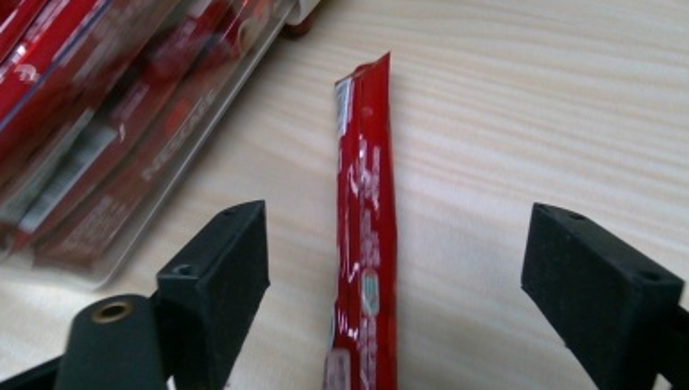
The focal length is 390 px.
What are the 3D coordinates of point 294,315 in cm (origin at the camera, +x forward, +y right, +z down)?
(12.7, -1.6, 3.9)

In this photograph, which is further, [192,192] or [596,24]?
[596,24]

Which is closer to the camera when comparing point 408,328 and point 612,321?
point 612,321

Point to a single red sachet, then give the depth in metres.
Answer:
(367, 242), 0.127 metres

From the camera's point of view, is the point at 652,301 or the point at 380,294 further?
the point at 380,294

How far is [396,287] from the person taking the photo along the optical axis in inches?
4.95

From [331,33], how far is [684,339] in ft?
0.579

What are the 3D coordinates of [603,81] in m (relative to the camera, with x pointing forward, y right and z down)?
(0.165, 0.114, -0.050)

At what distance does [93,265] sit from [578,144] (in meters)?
0.181

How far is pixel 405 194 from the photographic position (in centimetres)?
14.5

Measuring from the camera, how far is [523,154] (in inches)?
5.91

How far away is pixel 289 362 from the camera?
4.75 inches

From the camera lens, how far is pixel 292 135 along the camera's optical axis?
0.162 metres

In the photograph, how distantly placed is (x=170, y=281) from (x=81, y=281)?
0.085 m

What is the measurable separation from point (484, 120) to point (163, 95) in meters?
0.120

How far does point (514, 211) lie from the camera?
0.139 m

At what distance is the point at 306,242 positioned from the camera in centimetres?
13.9

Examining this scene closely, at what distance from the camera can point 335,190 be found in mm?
148
